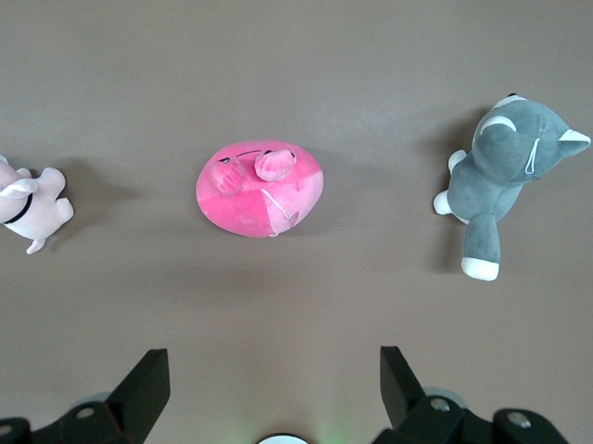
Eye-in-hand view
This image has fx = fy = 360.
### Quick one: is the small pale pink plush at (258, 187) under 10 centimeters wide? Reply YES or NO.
NO

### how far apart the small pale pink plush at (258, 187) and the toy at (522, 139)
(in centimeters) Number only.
34.9

